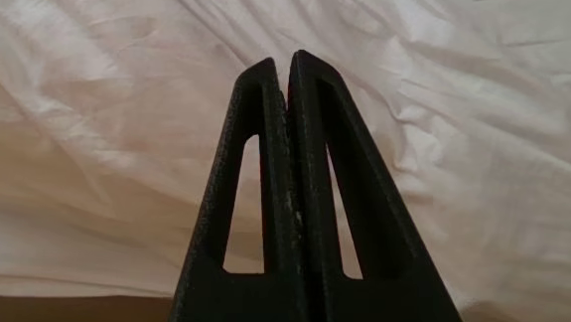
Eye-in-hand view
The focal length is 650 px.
The image puts point (70, 23) at a depth of 38.5 cm.
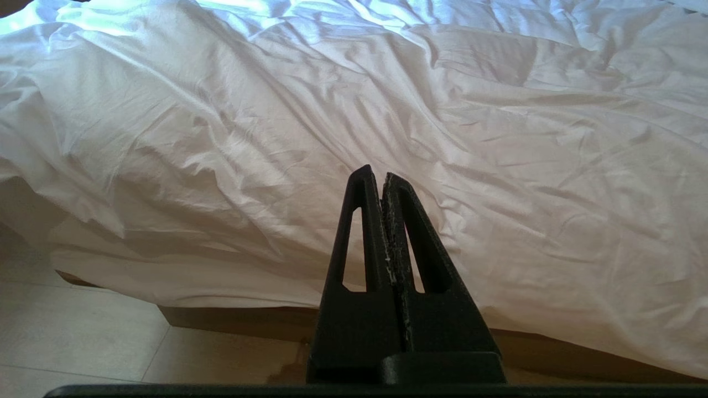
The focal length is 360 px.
The image puts point (310, 262) at a depth of 42.0 cm.
